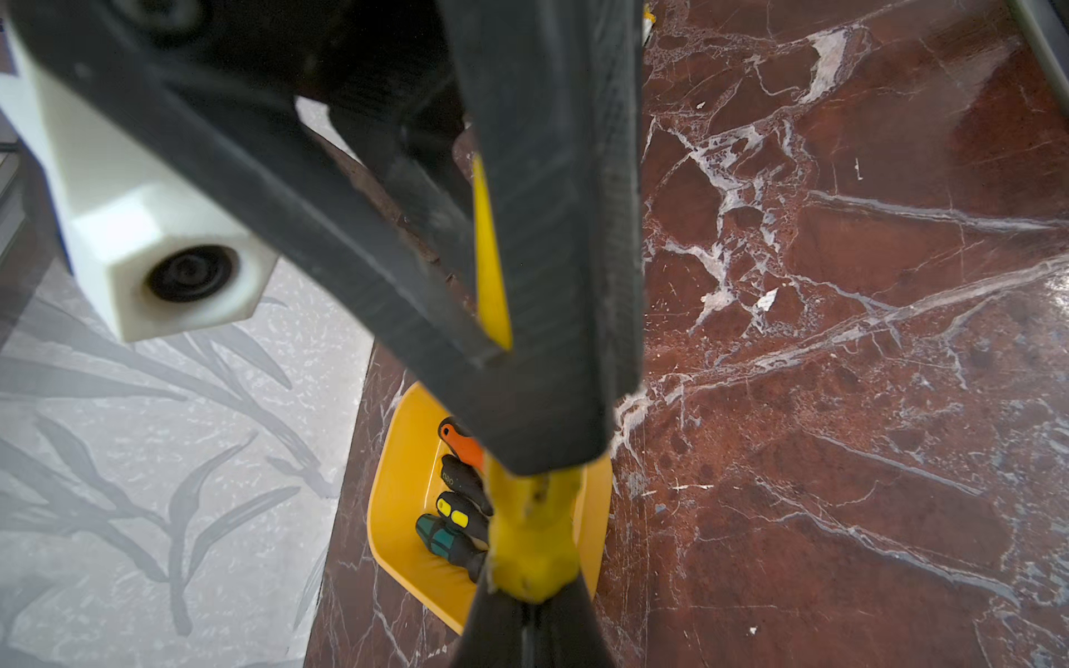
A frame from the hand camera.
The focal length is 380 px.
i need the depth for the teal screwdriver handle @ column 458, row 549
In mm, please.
From where the picture was taken, the teal screwdriver handle @ column 458, row 549 is about 342 millimetres away.

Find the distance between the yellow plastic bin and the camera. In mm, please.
The yellow plastic bin has a depth from the camera of 404 millimetres.

